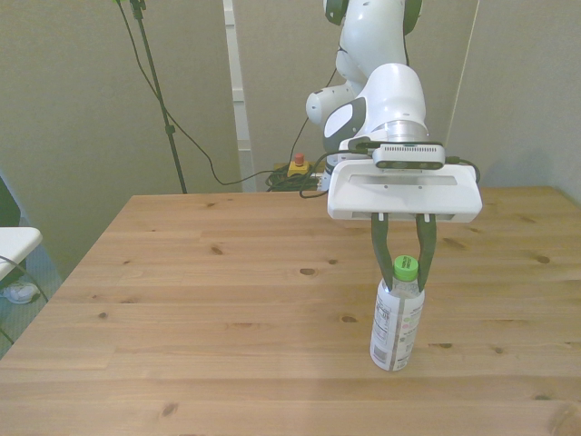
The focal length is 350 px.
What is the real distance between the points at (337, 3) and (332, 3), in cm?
1.5
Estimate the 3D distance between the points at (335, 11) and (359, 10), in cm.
5.3
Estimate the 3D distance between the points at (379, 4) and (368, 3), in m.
0.02
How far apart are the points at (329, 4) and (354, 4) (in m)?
0.06
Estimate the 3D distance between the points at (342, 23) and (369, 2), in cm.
14.1
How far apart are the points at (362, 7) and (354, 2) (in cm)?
8.4
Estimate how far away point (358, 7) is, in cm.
74.1
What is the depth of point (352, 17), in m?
0.77
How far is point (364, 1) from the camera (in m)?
0.67
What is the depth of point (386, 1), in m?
0.64
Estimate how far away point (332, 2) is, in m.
0.76
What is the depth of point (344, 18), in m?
0.77
